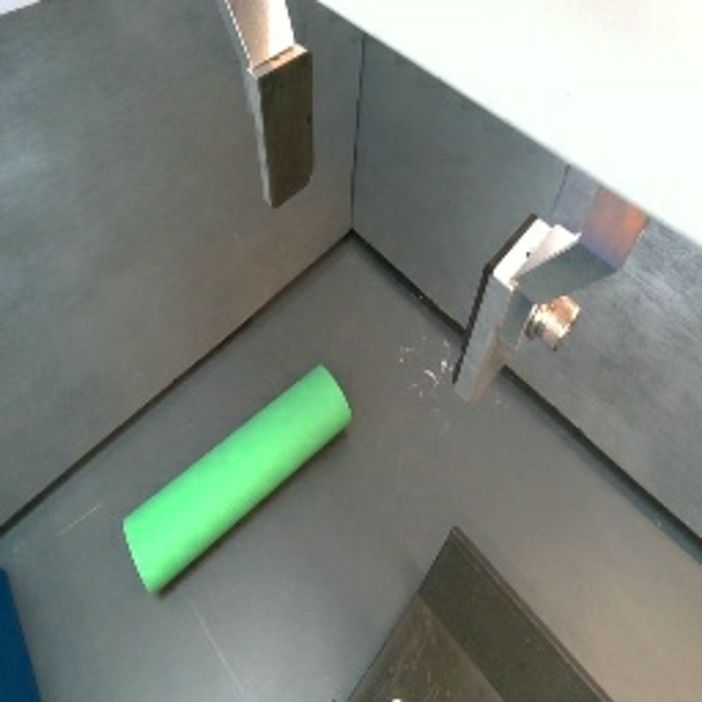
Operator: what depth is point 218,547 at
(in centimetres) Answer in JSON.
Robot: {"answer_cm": 28}
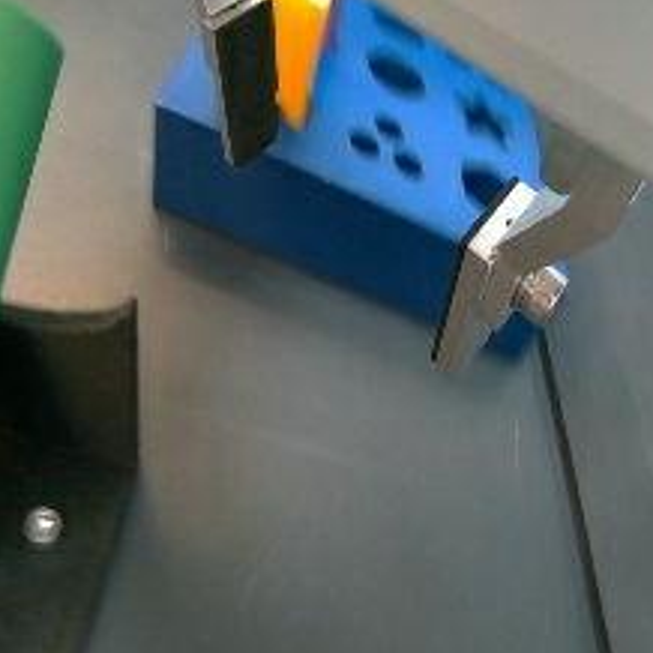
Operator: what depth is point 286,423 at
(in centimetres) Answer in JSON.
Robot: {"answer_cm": 22}
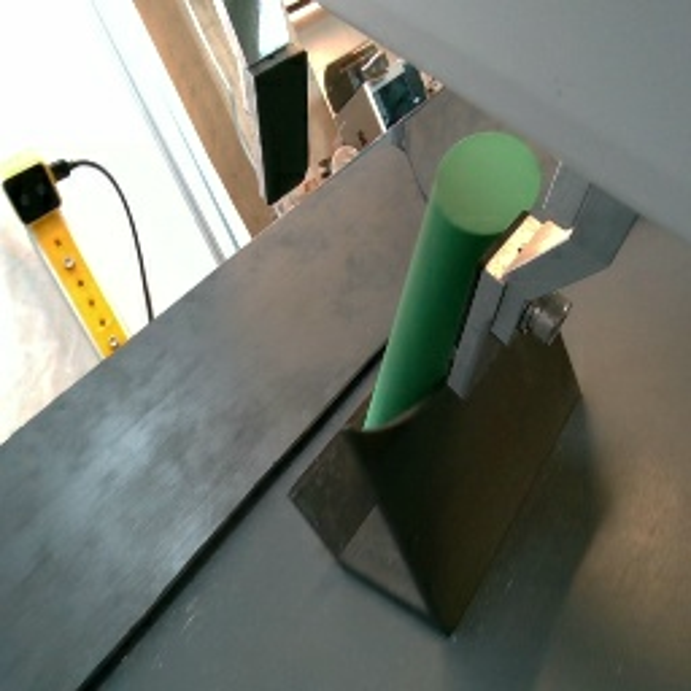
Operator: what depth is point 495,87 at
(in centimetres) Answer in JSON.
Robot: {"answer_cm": 10}
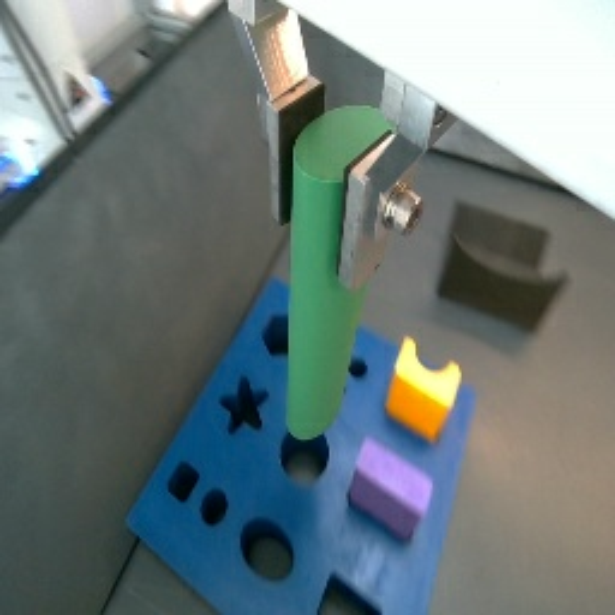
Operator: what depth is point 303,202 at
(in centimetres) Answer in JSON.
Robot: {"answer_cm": 13}
